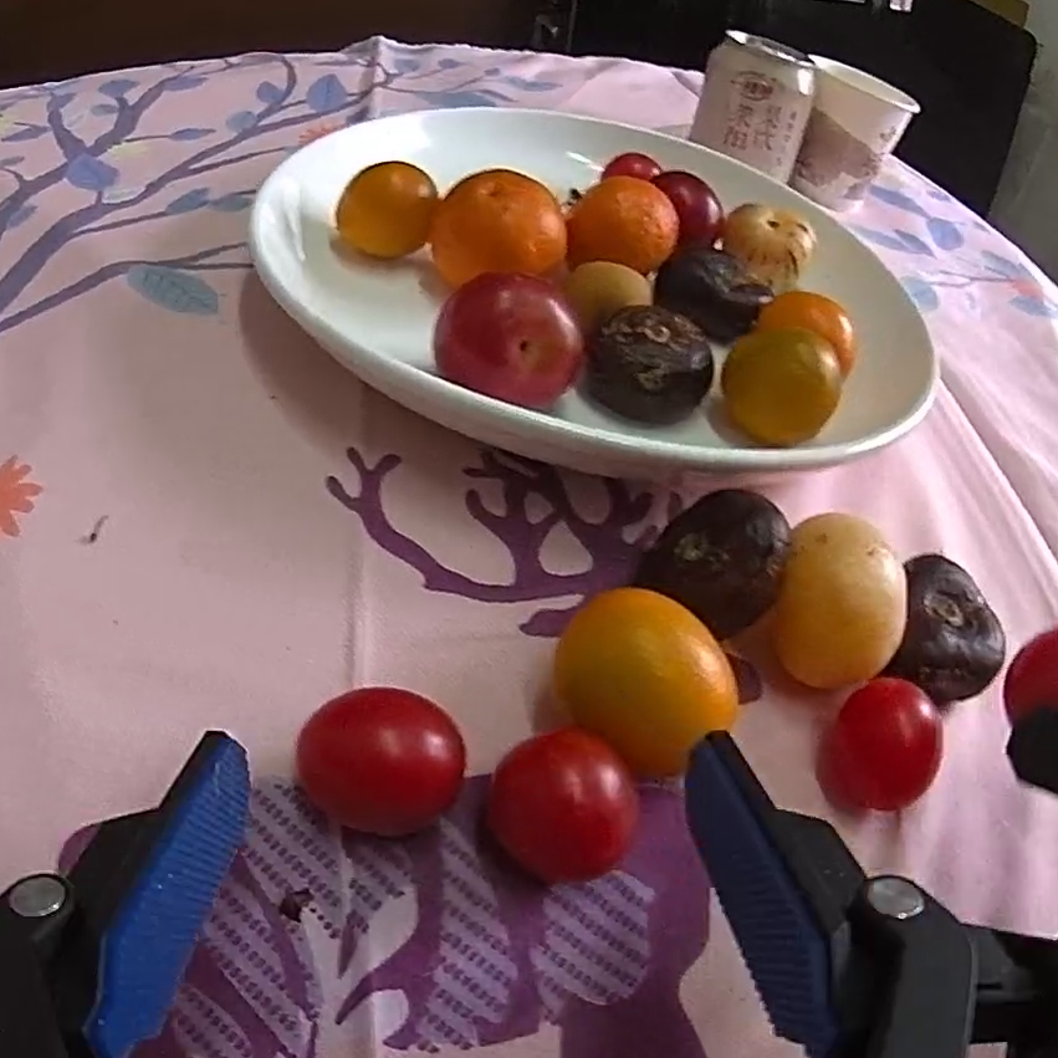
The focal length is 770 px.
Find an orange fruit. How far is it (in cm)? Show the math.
Location: (645, 680)
Edge pixels: (606, 738), (692, 614)
Size in pixels = sqrt((692 - 606)^2 + (738 - 614)^2) = 151 px
True size ≈ 3.0 cm
Depth = focal length * true size / size in pixels = 770 * 3.0 / 151 = 15.3 cm
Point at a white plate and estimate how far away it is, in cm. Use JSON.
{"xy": [353, 295], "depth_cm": 25.2}
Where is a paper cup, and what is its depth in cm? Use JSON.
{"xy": [857, 133], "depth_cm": 35.0}
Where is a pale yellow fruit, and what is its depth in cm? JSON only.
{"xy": [838, 599], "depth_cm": 15.7}
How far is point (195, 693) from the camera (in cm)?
16.0
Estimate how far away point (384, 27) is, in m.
0.899
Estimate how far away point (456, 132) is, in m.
0.318
